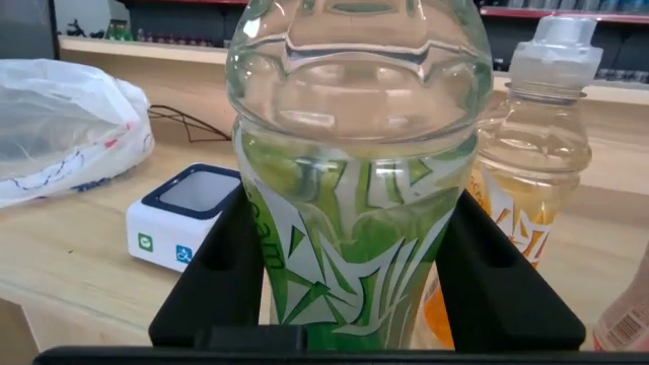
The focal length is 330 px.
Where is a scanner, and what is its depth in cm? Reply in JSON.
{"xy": [188, 217], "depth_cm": 30.9}
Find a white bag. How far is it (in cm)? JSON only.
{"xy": [61, 122], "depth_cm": 59.3}
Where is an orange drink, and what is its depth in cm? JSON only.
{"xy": [532, 172], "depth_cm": 17.2}
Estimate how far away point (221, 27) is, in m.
2.08
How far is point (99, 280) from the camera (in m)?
0.32
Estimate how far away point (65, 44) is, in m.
0.68
